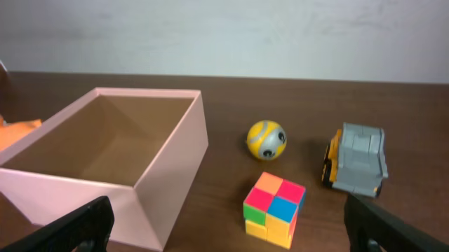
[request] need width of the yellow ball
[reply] 5.6 centimetres
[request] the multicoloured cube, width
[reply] 5.2 centimetres
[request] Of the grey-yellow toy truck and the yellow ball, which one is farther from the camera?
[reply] The yellow ball
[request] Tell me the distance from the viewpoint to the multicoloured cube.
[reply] 23.0 centimetres
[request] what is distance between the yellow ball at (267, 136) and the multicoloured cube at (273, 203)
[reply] 11.0 centimetres
